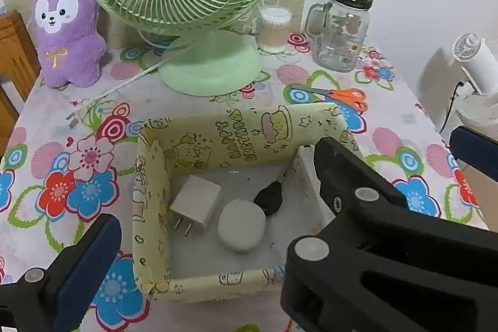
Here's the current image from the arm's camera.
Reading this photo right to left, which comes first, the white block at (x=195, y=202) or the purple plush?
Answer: the white block
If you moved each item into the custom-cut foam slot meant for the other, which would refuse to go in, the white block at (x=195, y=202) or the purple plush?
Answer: the purple plush
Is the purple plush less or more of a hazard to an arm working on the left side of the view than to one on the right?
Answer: more
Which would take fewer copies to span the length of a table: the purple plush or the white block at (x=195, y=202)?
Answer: the purple plush
